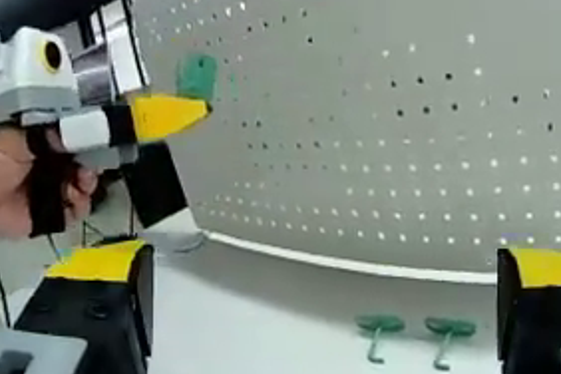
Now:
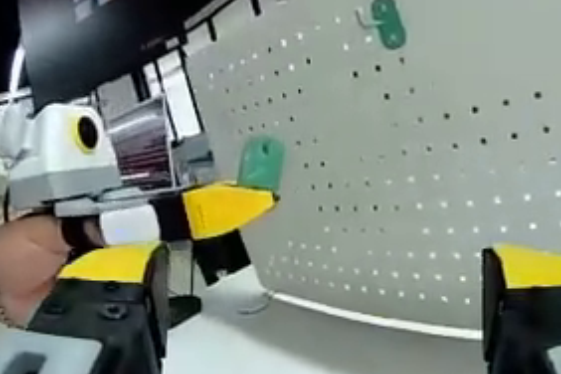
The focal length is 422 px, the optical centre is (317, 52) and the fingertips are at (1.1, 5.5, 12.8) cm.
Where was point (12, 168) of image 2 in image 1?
out of view
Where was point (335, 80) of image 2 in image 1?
[265, 24]
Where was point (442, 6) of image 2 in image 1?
out of view
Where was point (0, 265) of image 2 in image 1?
out of view
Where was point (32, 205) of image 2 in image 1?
[1, 120]
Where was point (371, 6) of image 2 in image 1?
out of view
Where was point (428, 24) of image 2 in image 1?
out of view
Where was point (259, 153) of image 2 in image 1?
[195, 66]
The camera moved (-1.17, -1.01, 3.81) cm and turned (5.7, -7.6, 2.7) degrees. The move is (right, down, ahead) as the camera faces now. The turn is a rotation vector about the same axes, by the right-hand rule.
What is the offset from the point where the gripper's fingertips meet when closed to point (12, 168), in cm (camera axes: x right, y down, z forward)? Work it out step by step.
In image 1: out of view, so can't triangulate
Estimated depth ≈ 21.5 cm
Right of the camera ≈ -19.9 cm
Down from the camera ≈ 7.5 cm
From the fingertips = (right, down, depth) - fingertips = (-19.9, 7.5, 21.5) - (1.1, 5.5, 12.8) = (-21.0, 2.0, 8.7) cm
Would closing now pinch that exact spot? no
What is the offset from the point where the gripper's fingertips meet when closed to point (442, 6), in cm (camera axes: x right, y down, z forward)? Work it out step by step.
In image 1: out of view, so can't triangulate
Estimated depth ≈ 30.9 cm
Right of the camera ≈ 9.5 cm
Down from the camera ≈ -3.5 cm
From the fingertips = (right, down, depth) - fingertips = (9.5, -3.5, 30.9) - (1.1, 5.5, 12.8) = (8.4, -9.0, 18.1) cm
Would closing now pinch that exact spot? no
